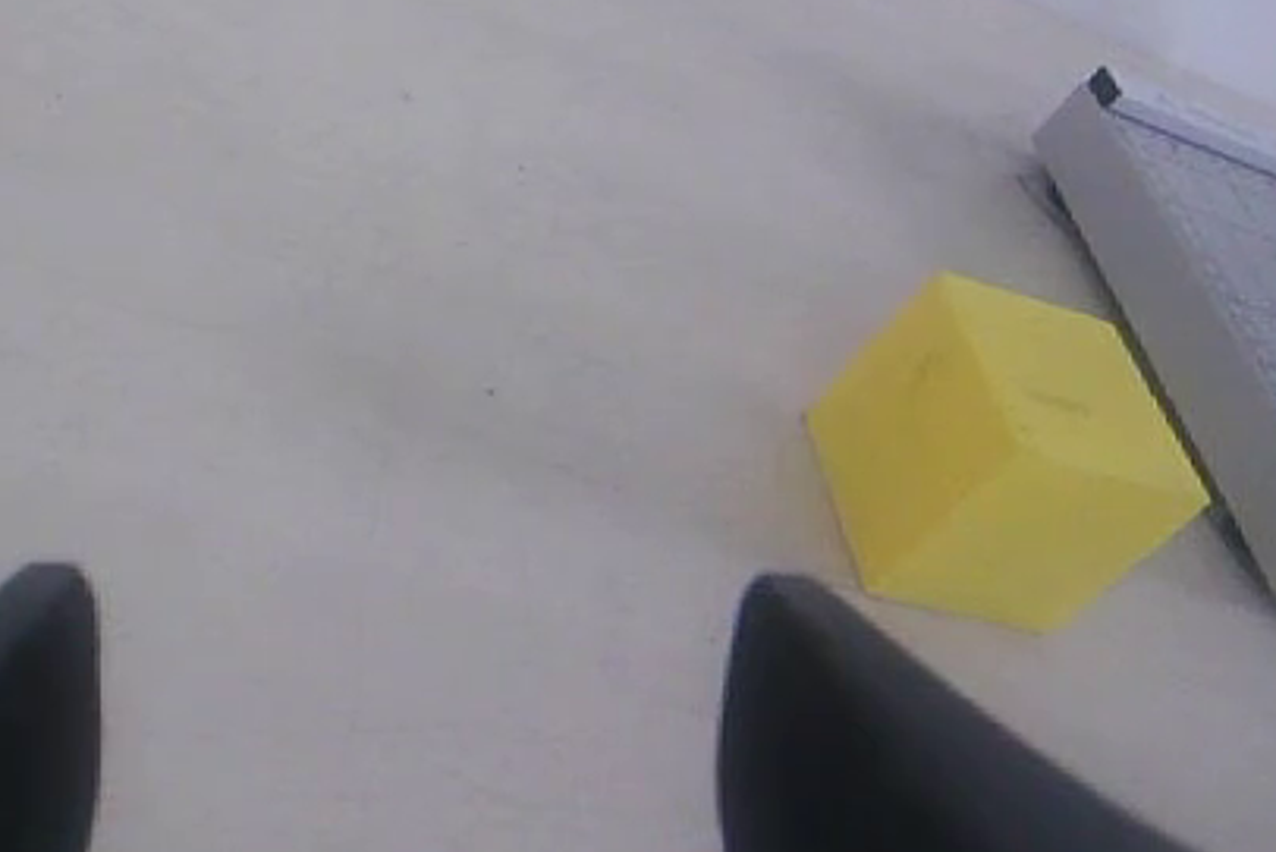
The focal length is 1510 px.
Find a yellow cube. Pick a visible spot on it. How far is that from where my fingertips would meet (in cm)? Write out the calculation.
Where the fingertips would meet: pixel (417, 681), depth ≈ 12.1 cm
Yellow cube: pixel (1004, 466), depth ≈ 35.3 cm
Ahead = object depth - fingertip depth = 35.3 - 12.1 = 23.2 cm
Right of the fingertips ≈ 13.5 cm
Down from the fingertips ≈ 0.4 cm
Distance = √(ahead² + right² + down²) = √(23.2² + 13.5² + 0.4²) = 26.8 cm
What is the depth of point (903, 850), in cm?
8.6
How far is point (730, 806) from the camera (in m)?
0.12
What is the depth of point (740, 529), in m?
0.38
